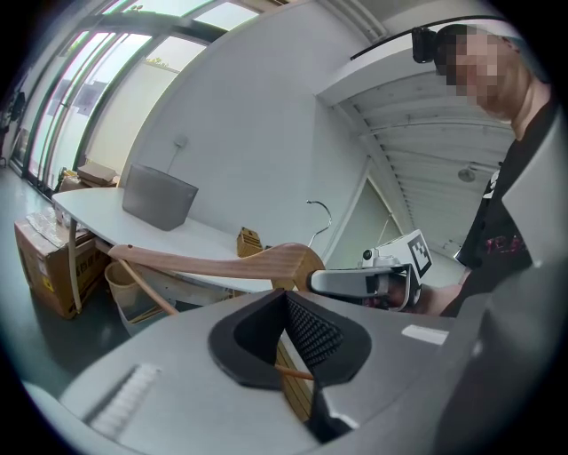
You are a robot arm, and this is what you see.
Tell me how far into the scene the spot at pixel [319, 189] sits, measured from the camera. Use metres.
approximately 1.5 m
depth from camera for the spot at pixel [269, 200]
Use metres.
approximately 1.3 m
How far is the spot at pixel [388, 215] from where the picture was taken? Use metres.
approximately 2.8 m
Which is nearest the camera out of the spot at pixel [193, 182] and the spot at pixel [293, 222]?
the spot at pixel [193, 182]
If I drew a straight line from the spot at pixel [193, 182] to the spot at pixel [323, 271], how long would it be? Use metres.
approximately 1.2 m
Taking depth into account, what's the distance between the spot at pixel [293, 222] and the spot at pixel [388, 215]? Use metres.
approximately 2.8 m
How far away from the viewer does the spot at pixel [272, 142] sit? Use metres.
approximately 1.1 m
